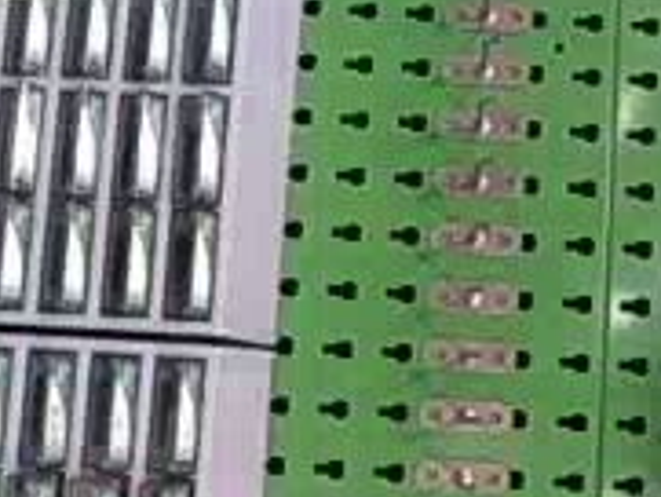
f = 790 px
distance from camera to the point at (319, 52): 71.3 cm
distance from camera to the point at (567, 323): 63.8 cm
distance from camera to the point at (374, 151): 69.1 cm
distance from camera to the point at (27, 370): 54.2 cm
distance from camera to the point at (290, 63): 68.4 cm
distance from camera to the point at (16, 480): 52.6 cm
